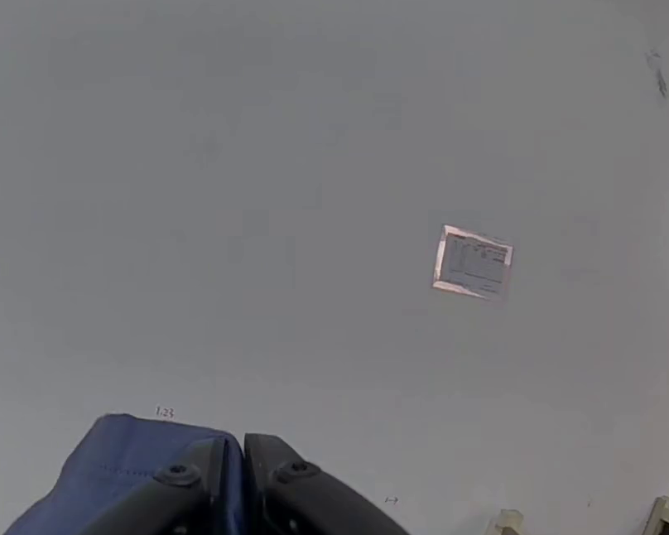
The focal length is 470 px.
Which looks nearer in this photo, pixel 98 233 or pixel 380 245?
pixel 98 233

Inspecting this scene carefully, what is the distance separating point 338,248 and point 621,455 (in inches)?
47.81

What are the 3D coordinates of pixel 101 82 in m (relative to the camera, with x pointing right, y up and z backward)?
(-0.550, 0.448, -0.978)

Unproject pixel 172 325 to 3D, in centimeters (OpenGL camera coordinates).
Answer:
(-36.5, -13.7, -102.6)

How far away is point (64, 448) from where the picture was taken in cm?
95.6

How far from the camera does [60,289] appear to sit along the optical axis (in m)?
0.962

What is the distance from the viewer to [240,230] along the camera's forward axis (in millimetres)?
1061

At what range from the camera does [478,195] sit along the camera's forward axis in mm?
1208

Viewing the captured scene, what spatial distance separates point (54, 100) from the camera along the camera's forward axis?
950 mm

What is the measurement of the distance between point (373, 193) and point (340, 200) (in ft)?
0.282

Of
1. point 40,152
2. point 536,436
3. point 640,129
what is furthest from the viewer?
point 640,129

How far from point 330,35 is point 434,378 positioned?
35.78 inches

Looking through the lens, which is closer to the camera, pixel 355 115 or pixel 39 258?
pixel 39 258

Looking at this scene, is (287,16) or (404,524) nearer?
(287,16)

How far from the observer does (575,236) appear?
1.288 m

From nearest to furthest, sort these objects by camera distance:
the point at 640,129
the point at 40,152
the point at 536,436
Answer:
the point at 40,152, the point at 536,436, the point at 640,129

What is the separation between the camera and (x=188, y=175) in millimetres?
1031

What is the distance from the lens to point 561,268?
1.275m

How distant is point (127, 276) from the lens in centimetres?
100.0

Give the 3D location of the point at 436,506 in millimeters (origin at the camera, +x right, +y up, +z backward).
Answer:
(300, -648, -1186)

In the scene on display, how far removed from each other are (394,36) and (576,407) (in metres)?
1.181

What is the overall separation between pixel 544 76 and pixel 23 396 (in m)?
1.666

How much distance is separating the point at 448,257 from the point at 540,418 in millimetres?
559
